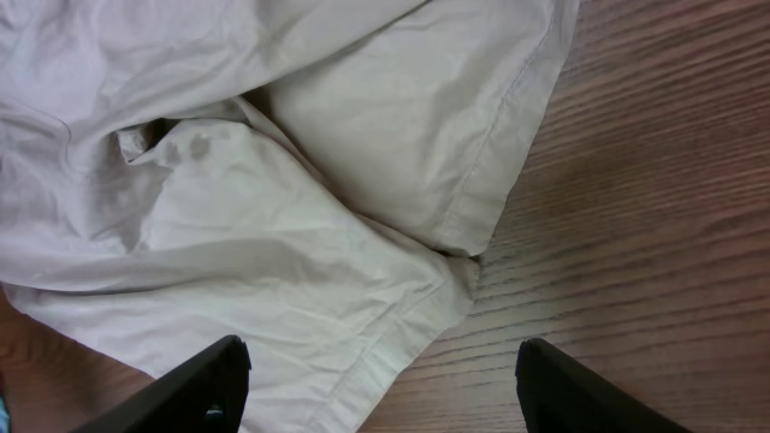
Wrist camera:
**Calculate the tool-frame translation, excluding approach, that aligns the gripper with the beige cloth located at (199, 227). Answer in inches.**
You'd move 5 inches left and 2 inches down.

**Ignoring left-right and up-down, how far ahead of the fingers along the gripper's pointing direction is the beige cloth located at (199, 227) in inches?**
7 inches from the fingertips.

